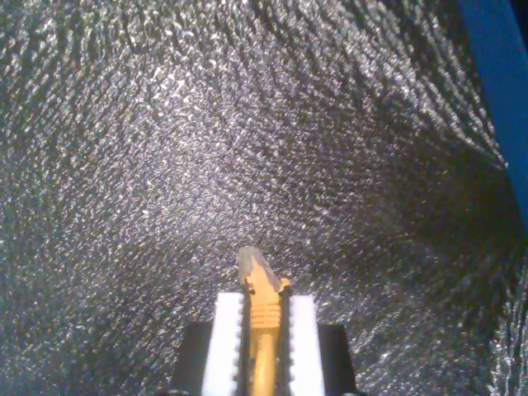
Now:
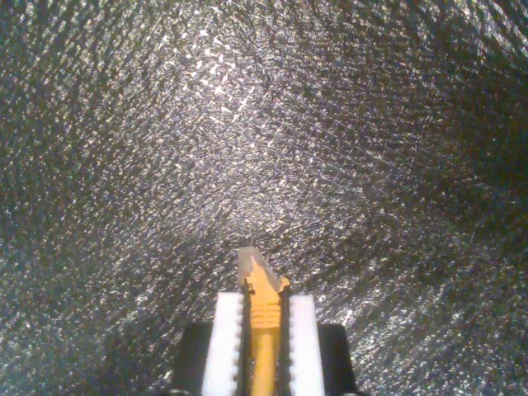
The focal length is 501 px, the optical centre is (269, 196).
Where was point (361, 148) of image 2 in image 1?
[310, 204]
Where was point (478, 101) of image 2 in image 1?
[411, 167]
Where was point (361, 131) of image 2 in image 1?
[311, 189]
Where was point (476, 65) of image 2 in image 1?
[411, 136]
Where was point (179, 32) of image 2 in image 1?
[153, 92]
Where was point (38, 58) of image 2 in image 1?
[22, 109]
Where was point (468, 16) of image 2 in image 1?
[406, 93]
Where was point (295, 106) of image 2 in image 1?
[254, 163]
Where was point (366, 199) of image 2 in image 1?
[312, 249]
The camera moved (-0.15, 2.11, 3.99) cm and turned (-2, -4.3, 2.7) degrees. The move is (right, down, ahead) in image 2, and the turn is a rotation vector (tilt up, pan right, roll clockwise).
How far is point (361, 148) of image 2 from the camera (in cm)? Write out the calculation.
Same point in image 1: (310, 204)
Lens distortion: small
With the camera's turn undone = (310, 204) rotated by (2, 4.3, -2.7) degrees = (348, 184)
Parallax in y = 184 - 148 = 36 px
Pixels from centre = 184 - 196 = -12 px
Depth = (focal length × move down - pixels from centre × move ahead) / parallax = (501 × 2.11 - (-12) × 3.99) / 36 = (1057.11 - (-47.88)) / 36 = 1104.99 / 36 = 30.7 cm
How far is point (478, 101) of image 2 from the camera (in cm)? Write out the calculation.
Same point in image 1: (411, 167)
Lens distortion: small
With the camera's turn undone = (411, 167) rotated by (2, 4.3, -2.7) degrees = (451, 141)
Parallax in y = 141 - 101 = 40 px
Pixels from centre = 141 - 196 = -55 px
Depth = (focal length × move down - pixels from centre × move ahead) / parallax = (501 × 2.11 - (-55) × 3.99) / 40 = (1057.11 - (-219.45)) / 40 = 1276.56 / 40 = 31.9 cm
